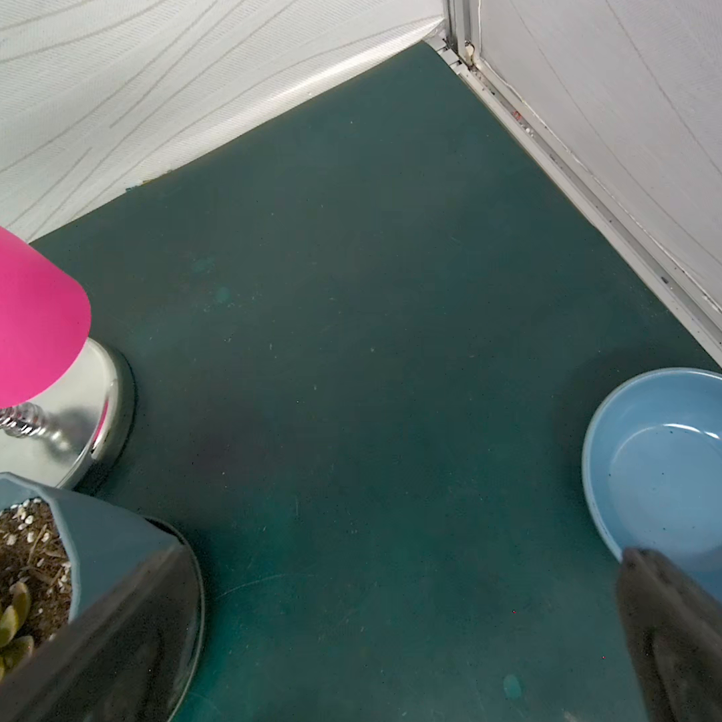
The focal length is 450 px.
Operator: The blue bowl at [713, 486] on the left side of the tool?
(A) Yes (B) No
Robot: B
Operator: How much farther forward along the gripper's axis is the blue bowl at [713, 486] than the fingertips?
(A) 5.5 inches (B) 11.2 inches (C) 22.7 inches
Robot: A
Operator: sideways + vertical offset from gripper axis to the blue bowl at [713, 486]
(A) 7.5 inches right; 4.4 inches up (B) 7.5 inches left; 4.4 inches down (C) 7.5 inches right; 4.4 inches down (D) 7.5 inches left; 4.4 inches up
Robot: C
